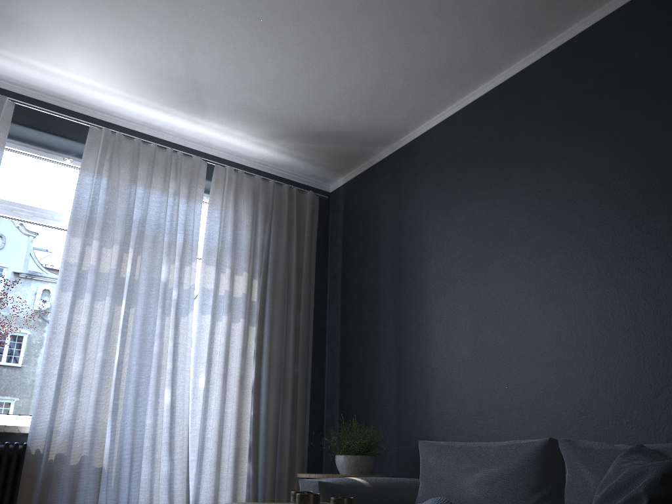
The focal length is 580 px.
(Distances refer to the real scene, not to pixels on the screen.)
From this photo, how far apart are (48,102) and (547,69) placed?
10.6 feet

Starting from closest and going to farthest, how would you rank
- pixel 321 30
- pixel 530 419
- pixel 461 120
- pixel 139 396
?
1. pixel 530 419
2. pixel 321 30
3. pixel 139 396
4. pixel 461 120

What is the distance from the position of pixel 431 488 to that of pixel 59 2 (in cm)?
323

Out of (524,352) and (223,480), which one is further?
(223,480)

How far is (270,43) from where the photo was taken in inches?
135

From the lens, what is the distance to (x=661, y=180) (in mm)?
2659

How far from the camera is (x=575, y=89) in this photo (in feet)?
10.4

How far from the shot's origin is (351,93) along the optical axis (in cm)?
388

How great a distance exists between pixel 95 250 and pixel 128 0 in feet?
4.94

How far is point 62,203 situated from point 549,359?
130 inches

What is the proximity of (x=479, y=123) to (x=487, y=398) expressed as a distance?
1730 mm

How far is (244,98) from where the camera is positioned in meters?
3.95

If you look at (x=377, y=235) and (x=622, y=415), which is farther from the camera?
(x=377, y=235)

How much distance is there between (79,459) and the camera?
3316 millimetres

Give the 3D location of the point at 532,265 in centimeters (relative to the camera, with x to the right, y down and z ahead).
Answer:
(107, 2, 317)

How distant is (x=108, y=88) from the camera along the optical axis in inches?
153

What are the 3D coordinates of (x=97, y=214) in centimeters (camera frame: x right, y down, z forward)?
(-155, -30, 377)

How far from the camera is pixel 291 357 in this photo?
167 inches

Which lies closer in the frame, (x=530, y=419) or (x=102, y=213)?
(x=530, y=419)

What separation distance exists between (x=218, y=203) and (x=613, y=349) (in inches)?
111

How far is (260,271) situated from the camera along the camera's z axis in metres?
4.35

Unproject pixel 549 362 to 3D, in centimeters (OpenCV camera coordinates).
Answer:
(108, 51, 295)

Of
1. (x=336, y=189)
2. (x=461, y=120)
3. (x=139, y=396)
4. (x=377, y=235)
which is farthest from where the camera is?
(x=336, y=189)
